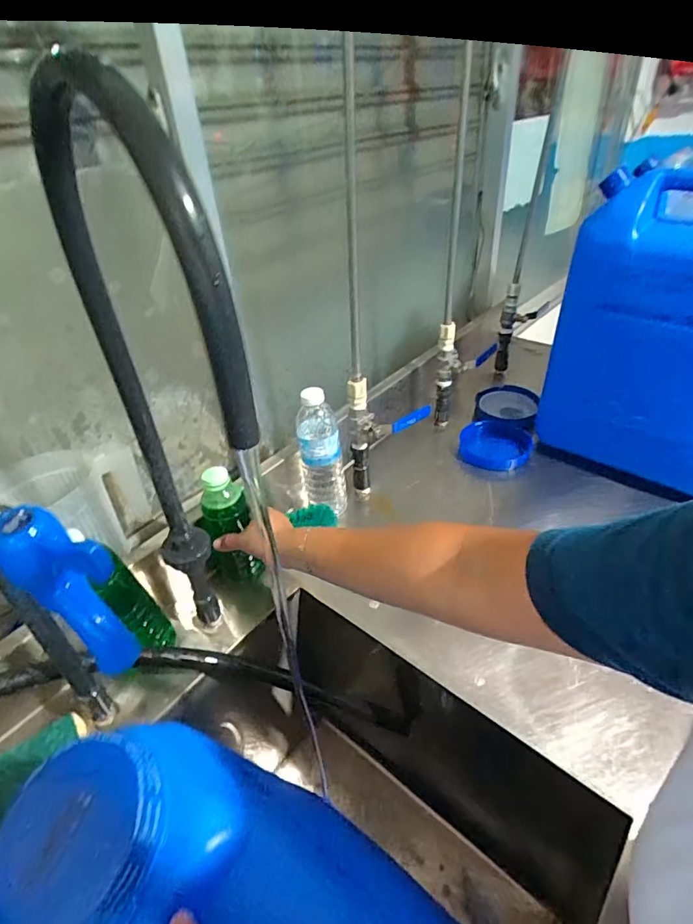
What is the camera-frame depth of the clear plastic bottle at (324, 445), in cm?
73.7
